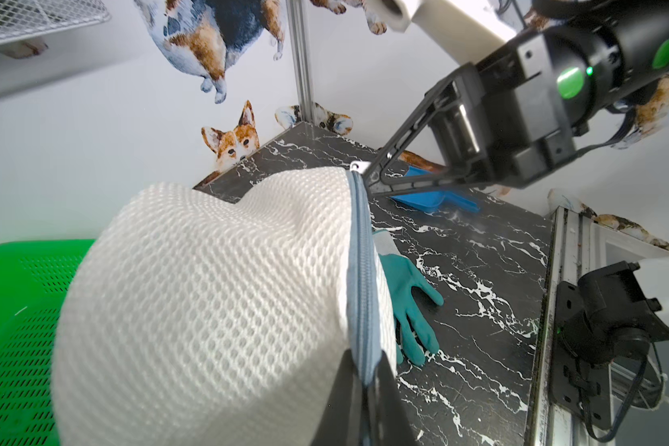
Q1. Side offset from my fingertips to the teal glove seen at (405, 278)? A rough figure will do. Reply in plain English.
A1. The side offset from the fingertips to the teal glove seen at (405, 278) works out to 3 in right.

